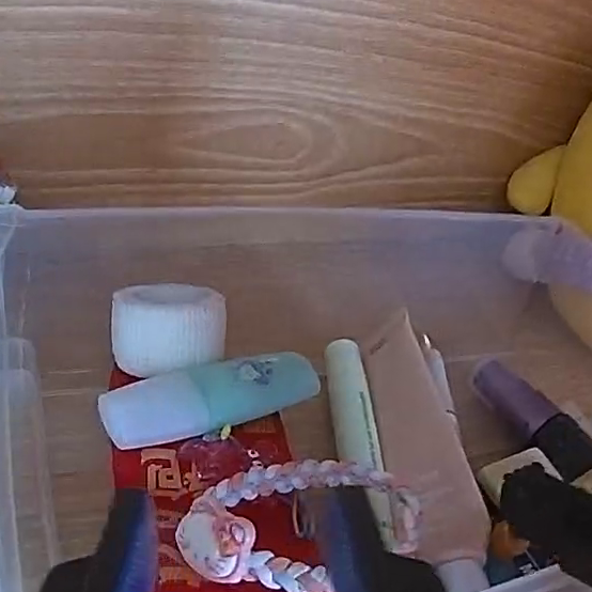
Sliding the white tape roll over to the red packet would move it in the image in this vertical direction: down.
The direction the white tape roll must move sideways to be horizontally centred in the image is right.
